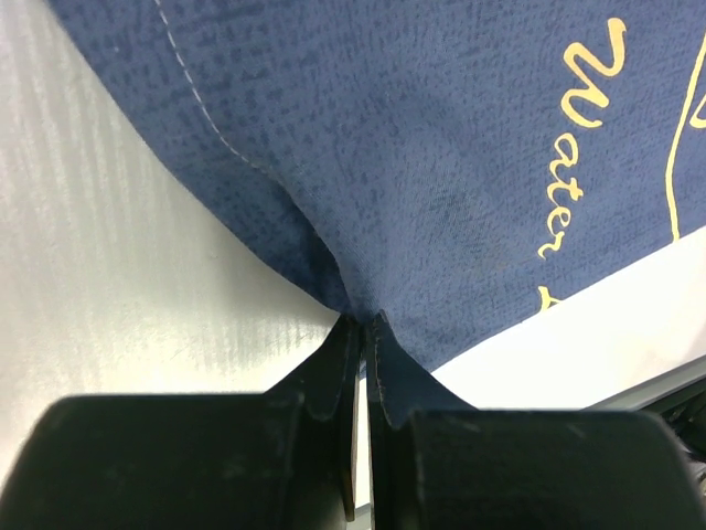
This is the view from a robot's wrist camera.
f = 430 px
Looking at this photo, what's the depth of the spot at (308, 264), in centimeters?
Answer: 12 centimeters.
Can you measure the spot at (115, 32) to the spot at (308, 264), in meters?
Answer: 0.07 meters.
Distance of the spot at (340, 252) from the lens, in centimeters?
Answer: 12 centimeters.
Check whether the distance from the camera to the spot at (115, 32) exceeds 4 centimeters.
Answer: Yes.
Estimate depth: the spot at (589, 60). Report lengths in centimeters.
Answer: 13 centimeters.
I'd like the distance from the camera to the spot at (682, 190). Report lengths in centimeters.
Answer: 19 centimeters.
